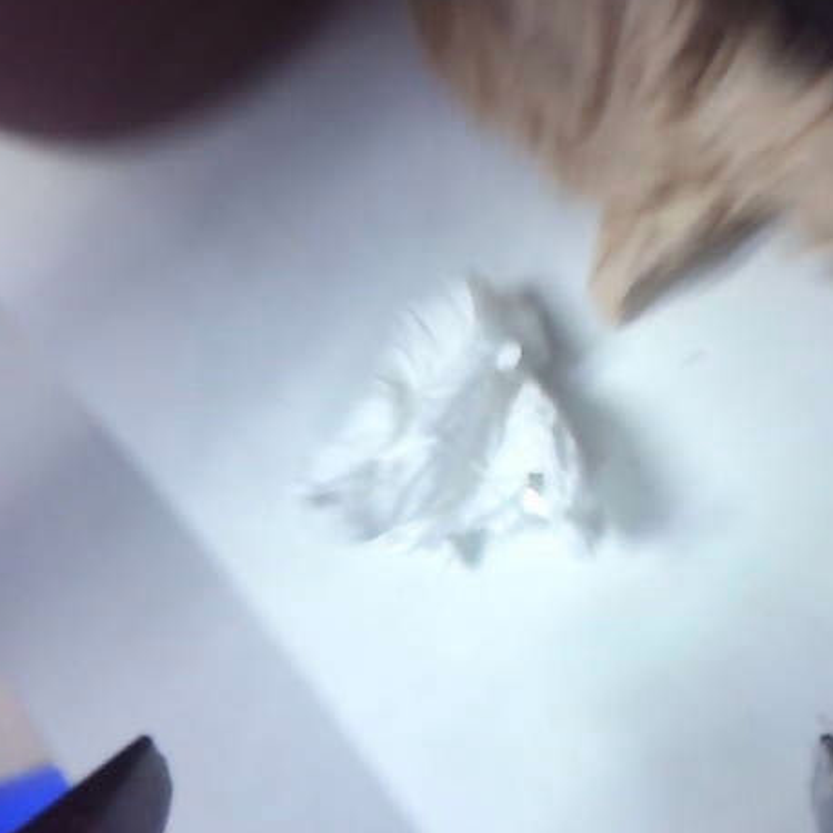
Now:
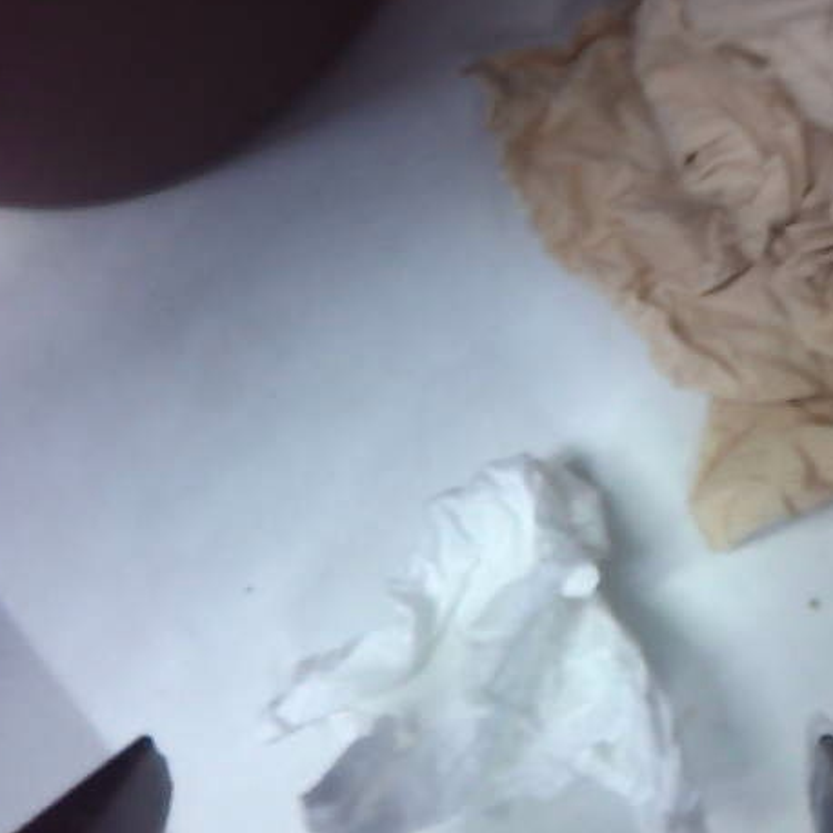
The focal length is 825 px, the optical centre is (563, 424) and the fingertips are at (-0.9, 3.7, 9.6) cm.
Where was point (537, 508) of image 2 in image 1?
[477, 303]
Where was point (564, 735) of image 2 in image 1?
[503, 471]
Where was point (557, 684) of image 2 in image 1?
[500, 439]
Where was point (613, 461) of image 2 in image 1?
[551, 289]
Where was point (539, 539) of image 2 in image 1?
[477, 325]
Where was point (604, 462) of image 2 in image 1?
[546, 292]
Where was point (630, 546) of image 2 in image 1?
[568, 353]
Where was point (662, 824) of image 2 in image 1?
[564, 515]
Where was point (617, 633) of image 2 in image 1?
[539, 396]
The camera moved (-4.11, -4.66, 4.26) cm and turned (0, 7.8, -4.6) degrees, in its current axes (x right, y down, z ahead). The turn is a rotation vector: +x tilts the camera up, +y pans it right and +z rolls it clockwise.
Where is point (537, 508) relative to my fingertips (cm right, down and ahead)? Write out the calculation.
Same point in image 1: (477, 303)
Lens distortion: small
With the camera's turn undone = (477, 303) rotated by (0, -7.8, 4.6) degrees = (372, 289)
Parallax in y = 289 - 508 = -219 px
Pixels from centre = 289 - 424 = -135 px
Depth = (focal length * move down - pixels from centre * move ahead) / parallax = (825 * (-4.66) - (-135) * 4.26) / (-219) = (-3844.5 - (-575.1)) / (-219) = -3269.4 / (-219) = 14.9 cm
Right of the camera = (x - centre x) * depth / focal length = (537 - 563) * 14.9 / 825 = -0.5 cm
Down from the camera = (y - centre y) * depth / focal length = (508 - 424) * 14.9 / 825 = 1.5 cm
Offset = (right, down, depth) - fingertips = (-0.5, 1.5, 14.9) - (-0.9, 3.7, 9.6) = (0.4, -2.2, 5.3) cm
Between the fingers? no
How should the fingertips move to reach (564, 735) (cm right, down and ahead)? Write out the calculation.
Same point in image 1: (503, 471)
Lens distortion: small
With the camera's turn undone = (503, 471) rotated by (0, -7.8, 4.6) degrees = (385, 462)
Parallax in y = 462 - 735 = -273 px
Pixels from centre = 462 - 424 = 38 px
Depth = (focal length * move down - pixels from centre * move ahead) / parallax = (825 * (-4.66) - 38 * 4.26) / (-273) = (-3844.5 - 161.88) / (-273) = -4006.38 / (-273) = 14.7 cm
Right of the camera = (x - centre x) * depth / focal length = (564 - 563) * 14.7 / 825 = 0.0 cm
Down from the camera = (y - centre y) * depth / focal length = (735 - 424) * 14.7 / 825 = 5.5 cm
Offset = (right, down, depth) - fingertips = (0.0, 5.5, 14.7) - (-0.9, 3.7, 9.6) = (0.9, 1.8, 5.1) cm
Between the fingers? no
